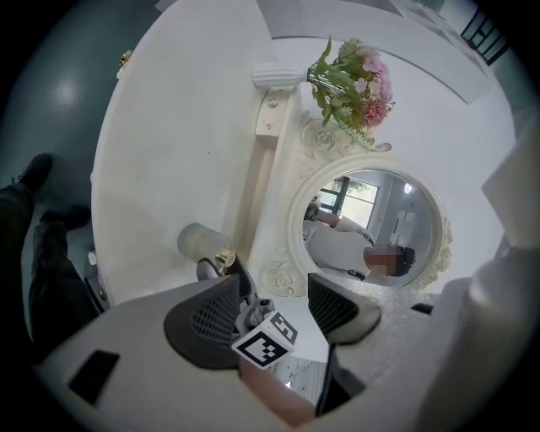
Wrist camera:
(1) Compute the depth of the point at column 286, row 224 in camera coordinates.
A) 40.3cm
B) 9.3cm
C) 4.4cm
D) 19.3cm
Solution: A
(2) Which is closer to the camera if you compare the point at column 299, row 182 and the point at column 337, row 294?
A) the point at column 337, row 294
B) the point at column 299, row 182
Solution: A
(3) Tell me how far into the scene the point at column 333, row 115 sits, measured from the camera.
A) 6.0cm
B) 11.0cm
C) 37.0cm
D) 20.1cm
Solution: D
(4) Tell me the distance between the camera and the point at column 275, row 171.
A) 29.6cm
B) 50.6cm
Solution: A
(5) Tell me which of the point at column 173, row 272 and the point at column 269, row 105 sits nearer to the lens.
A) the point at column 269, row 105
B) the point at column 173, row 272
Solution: B
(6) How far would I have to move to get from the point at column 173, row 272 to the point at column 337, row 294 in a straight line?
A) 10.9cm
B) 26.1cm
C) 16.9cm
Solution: B
